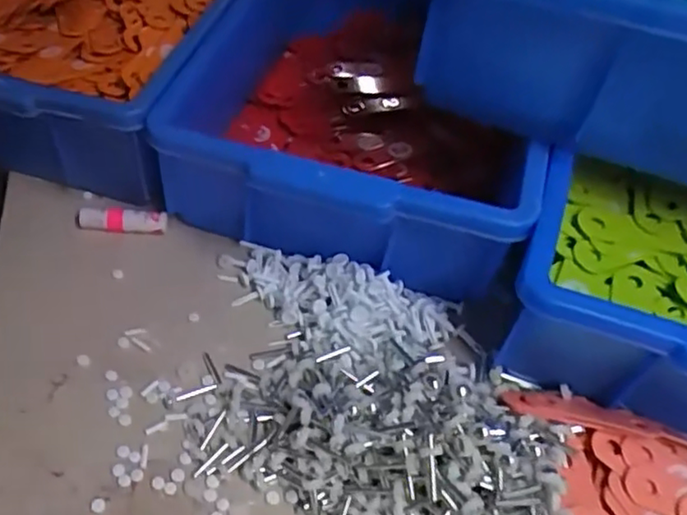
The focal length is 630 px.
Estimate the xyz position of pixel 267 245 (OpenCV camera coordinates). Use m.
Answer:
(-0.059, -0.009, 0.467)

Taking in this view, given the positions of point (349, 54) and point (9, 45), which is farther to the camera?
point (349, 54)

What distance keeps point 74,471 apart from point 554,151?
347mm

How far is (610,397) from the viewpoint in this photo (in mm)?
404

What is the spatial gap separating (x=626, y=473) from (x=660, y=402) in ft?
0.160

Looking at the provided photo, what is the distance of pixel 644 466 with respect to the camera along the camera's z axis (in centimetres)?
37.9

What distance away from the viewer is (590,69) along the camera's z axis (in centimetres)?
37.7

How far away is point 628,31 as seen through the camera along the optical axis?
13.93 inches

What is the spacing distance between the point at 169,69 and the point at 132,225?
11.6 centimetres

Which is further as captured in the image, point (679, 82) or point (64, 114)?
point (64, 114)

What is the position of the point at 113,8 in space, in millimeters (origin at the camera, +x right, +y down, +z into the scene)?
(-208, -224, 554)

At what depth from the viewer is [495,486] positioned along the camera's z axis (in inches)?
13.41

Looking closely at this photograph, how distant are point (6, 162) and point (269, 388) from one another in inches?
11.39

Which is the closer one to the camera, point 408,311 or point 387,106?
point 408,311

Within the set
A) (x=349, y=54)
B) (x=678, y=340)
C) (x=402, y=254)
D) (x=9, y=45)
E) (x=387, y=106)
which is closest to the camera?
(x=678, y=340)

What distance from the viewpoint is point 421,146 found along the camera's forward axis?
53.9 centimetres

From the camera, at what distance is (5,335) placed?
39.1 cm

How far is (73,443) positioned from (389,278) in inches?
9.07

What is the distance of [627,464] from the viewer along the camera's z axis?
1.244ft

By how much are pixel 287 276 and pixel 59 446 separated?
189 mm

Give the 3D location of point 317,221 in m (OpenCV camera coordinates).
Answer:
(-0.020, -0.023, 0.417)

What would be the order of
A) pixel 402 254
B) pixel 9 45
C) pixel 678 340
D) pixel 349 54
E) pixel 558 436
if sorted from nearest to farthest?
pixel 678 340
pixel 558 436
pixel 402 254
pixel 9 45
pixel 349 54

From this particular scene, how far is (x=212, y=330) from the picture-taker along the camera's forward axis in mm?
423
